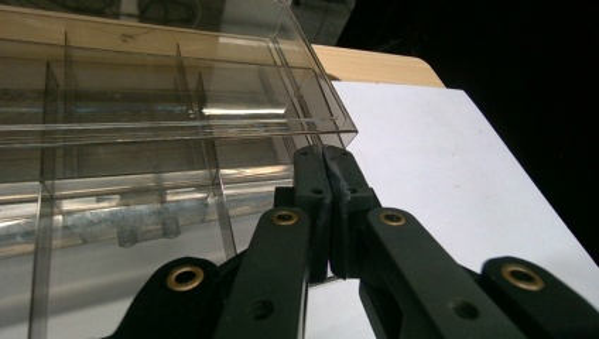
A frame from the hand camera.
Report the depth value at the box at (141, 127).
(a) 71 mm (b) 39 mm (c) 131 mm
c
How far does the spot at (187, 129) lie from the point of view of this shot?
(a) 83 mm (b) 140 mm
b
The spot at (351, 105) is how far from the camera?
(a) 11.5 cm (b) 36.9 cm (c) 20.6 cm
b
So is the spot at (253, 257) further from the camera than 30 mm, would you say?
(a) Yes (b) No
a
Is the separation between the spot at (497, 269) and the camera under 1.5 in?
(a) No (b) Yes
a
